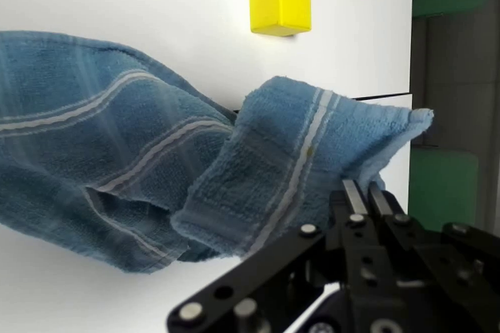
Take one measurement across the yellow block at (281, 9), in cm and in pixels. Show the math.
Physical size ~ 6.6 cm
Opposite edges: (249, 9), (310, 9)
Apparent size = 310 - 249 = 61 px
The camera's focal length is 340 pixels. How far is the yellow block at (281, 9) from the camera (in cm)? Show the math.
Depth = focal length * physical size / apparent size = 340 * 6.6 / 61 = 36.8 cm
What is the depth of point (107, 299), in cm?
30.5
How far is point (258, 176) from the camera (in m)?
0.175
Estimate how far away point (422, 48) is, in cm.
152.4
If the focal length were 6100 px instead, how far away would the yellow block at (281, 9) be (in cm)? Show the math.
Depth = focal length * physical size / apparent size = 6100 * 6.6 / 61 = 660.0 cm
